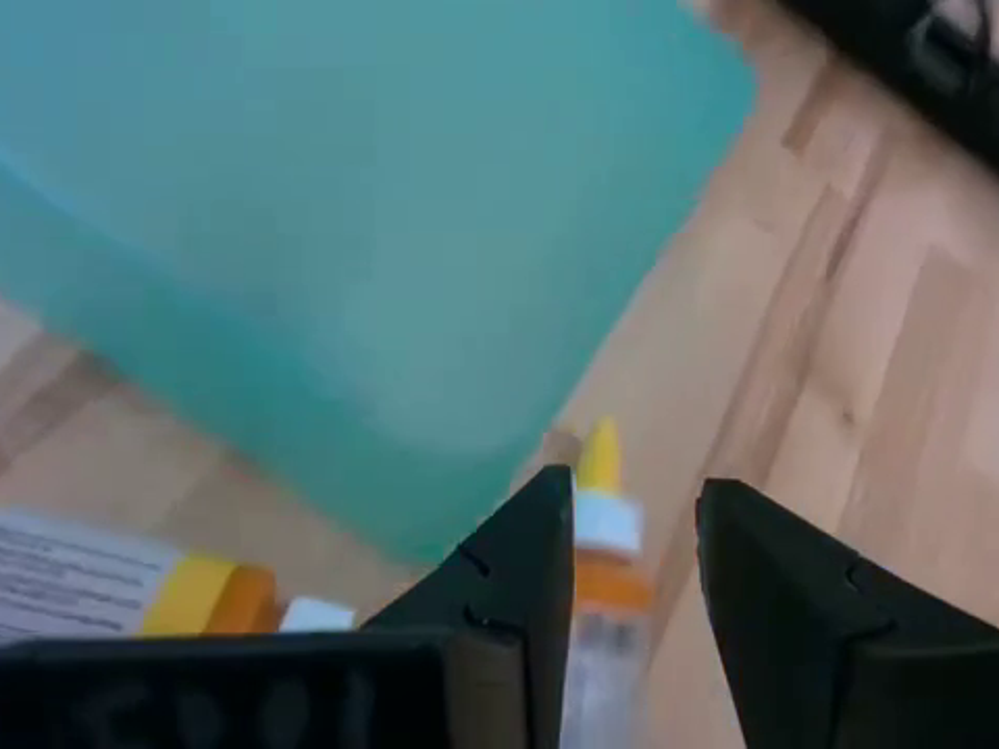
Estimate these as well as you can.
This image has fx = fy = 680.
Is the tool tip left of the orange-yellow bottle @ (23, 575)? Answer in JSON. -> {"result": false}
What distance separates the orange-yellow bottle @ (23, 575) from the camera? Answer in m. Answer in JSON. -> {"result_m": 0.124}
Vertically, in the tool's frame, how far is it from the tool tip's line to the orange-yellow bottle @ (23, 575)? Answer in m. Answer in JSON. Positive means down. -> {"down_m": 0.021}
